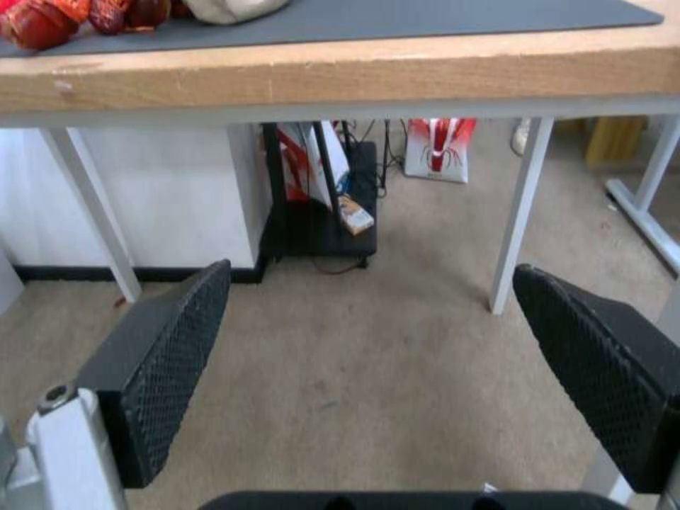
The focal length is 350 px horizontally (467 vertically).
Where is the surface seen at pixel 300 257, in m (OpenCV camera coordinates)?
(-0.155, 0.005, 1.273)

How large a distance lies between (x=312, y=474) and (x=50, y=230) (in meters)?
1.094

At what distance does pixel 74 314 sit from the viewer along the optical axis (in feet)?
3.750

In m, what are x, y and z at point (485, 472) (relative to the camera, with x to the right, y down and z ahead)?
(0.315, 0.359, 0.751)

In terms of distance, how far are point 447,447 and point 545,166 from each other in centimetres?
130.9

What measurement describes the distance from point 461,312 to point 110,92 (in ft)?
3.347

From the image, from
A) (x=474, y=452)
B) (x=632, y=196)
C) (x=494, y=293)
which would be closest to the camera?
(x=474, y=452)

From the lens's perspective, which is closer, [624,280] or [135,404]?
[135,404]

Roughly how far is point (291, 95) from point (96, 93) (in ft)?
0.459

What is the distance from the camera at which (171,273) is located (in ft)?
3.930

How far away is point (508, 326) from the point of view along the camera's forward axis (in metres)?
1.026

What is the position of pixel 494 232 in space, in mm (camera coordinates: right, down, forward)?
(590, -68, 1333)

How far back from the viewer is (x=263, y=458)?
80.9cm

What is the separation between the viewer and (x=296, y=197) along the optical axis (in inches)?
54.19

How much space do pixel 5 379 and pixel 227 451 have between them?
736 millimetres

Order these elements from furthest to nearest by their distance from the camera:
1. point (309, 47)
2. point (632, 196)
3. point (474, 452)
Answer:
1. point (632, 196)
2. point (474, 452)
3. point (309, 47)

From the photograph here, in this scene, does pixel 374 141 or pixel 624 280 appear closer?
pixel 624 280

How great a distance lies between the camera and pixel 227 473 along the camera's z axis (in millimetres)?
788

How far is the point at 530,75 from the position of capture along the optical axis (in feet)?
0.648

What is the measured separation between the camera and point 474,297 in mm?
1113

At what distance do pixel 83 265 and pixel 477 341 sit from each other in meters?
1.357

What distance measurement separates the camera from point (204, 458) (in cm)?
81.3
